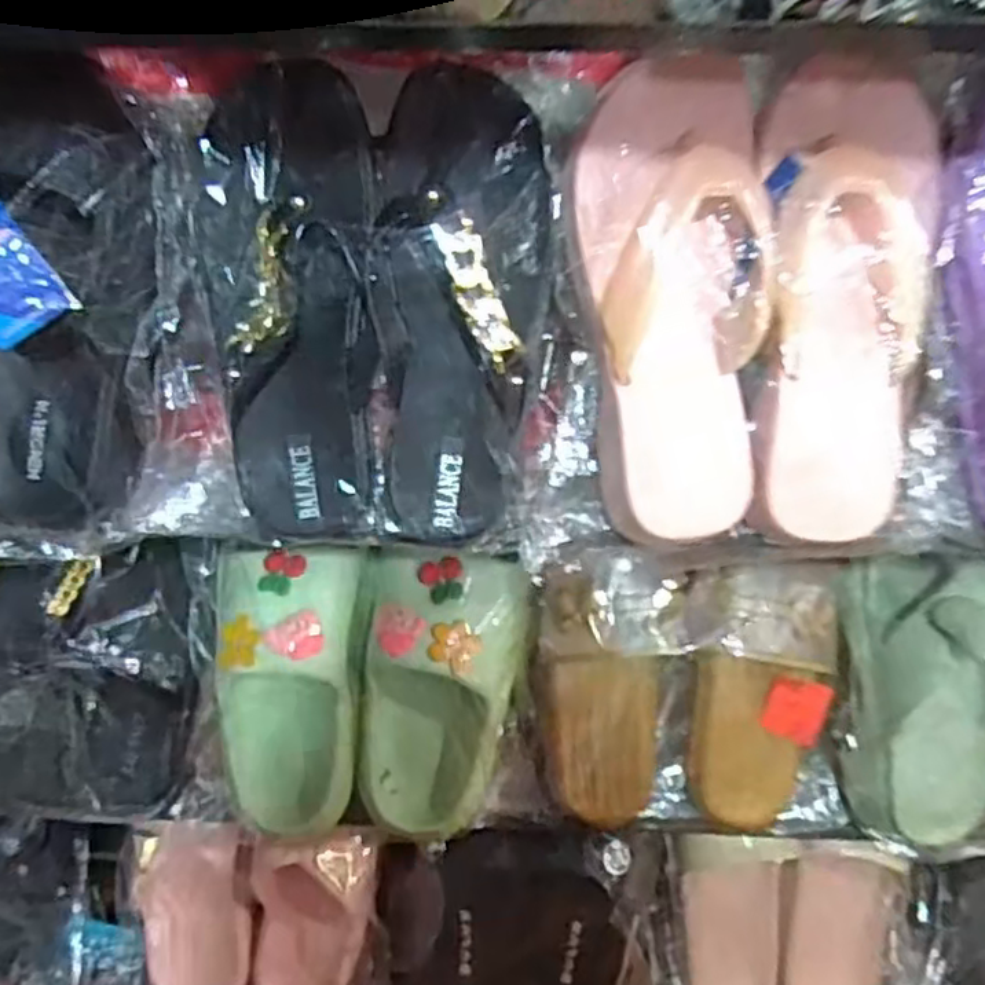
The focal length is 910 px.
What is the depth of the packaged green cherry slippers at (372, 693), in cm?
58.8
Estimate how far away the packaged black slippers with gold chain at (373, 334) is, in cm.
48.0
